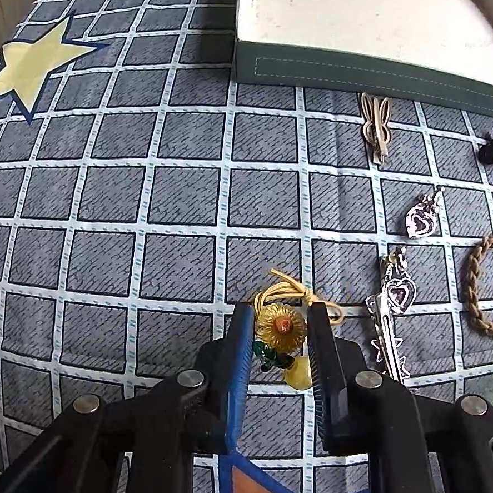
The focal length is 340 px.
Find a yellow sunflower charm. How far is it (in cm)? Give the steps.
Position in the image: (278, 323)
Endpoints: (276, 351), (285, 304)
Size in pixels = sqrt((285 - 276)^2 + (351 - 304)^2) = 48 px
Actual size: about 1.8 cm
Depth = focal length * actual size / size in pixels = 340 * 1.8 / 48 = 12.8 cm
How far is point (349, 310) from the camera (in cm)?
16.7
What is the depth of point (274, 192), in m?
0.186
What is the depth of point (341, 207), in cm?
18.8
